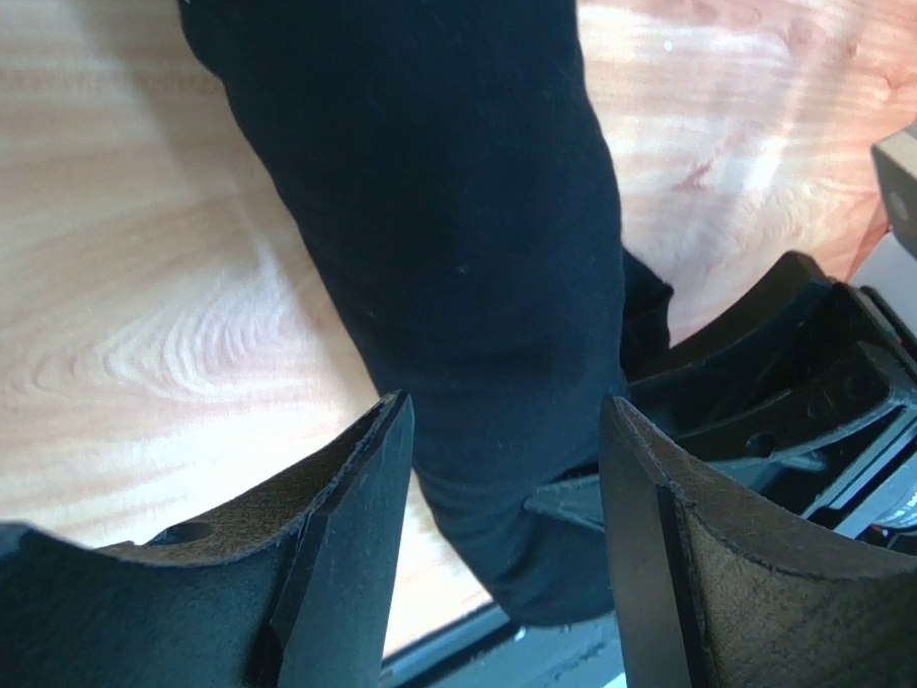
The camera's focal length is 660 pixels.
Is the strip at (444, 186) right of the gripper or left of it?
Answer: My answer: left.
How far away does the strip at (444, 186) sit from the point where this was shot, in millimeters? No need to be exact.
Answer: The depth is 141 mm.
